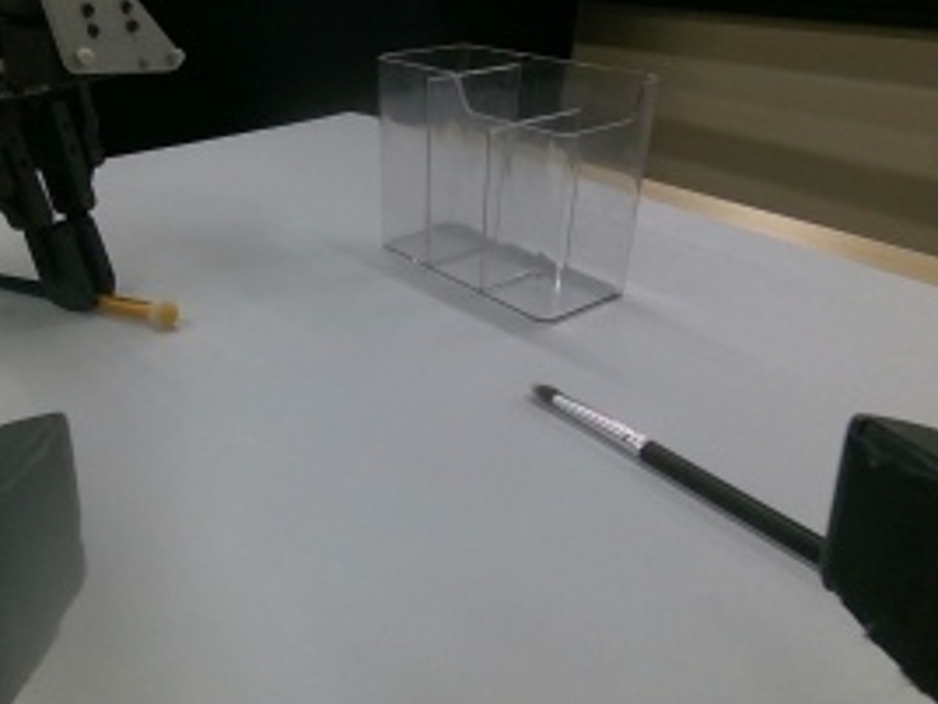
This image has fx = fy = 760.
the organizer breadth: 0.129 metres
